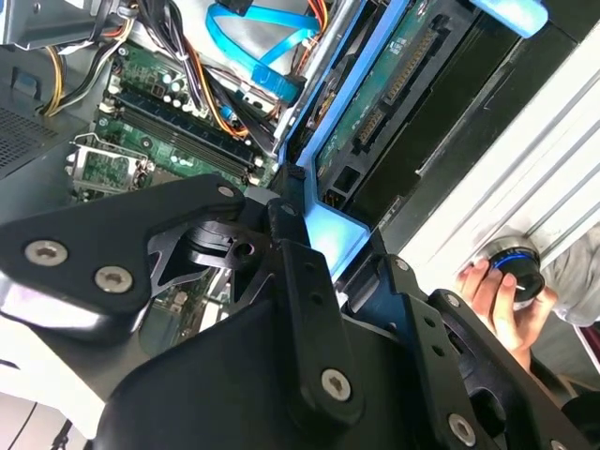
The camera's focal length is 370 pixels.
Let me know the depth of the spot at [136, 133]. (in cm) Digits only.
36.3
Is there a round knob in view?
yes
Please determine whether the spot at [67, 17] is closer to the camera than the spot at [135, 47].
yes
